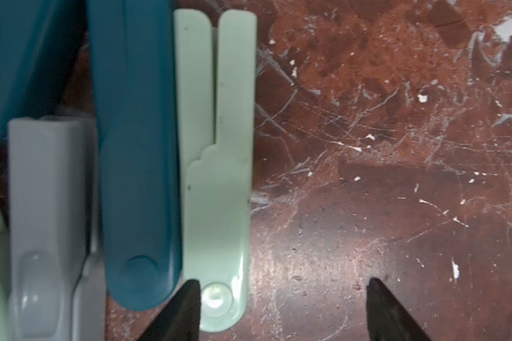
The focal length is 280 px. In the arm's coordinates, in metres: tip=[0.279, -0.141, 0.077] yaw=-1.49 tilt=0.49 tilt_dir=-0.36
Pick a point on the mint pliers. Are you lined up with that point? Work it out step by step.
Mint pliers: at (215, 157)
Where the gripper would land: (257, 229)
Offset right in the image ≈ -0.023 m
Offset up in the image ≈ 0.041 m
Image right, in the arm's axes = (cos(yaw), sin(yaw)) = (cos(-1.49), sin(-1.49)) = (0.081, -0.997)
Image up, in the arm's axes = (-sin(yaw), cos(yaw)) = (0.997, 0.081)
Move = offset right × image right + offset up × image up = -0.023 × (0.081, -0.997) + 0.041 × (0.997, 0.081) = (0.039, 0.026) m
Target = tip + move = (0.279, -0.141) + (0.039, 0.026) = (0.318, -0.115) m
Distance to move = √(0.039² + 0.026²) = 0.047 m
Lined up (within 0.02 m)? 0.047 ≥ 0.02, so no
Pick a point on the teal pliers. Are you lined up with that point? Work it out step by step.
Teal pliers: at (133, 132)
Where the gripper would land: (257, 229)
Offset right in the image ≈ -0.057 m
Offset up in the image ≈ 0.053 m
Image right, in the arm's axes = (cos(yaw), sin(yaw)) = (cos(-1.49), sin(-1.49)) = (0.081, -0.997)
Image up, in the arm's axes = (-sin(yaw), cos(yaw)) = (0.997, 0.081)
Move = offset right × image right + offset up × image up = -0.057 × (0.081, -0.997) + 0.053 × (0.997, 0.081) = (0.048, 0.061) m
Target = tip + move = (0.279, -0.141) + (0.048, 0.061) = (0.327, -0.080) m
Distance to move = √(0.048² + 0.061²) = 0.078 m
Lined up (within 0.02 m)? 0.078 ≥ 0.02, so no
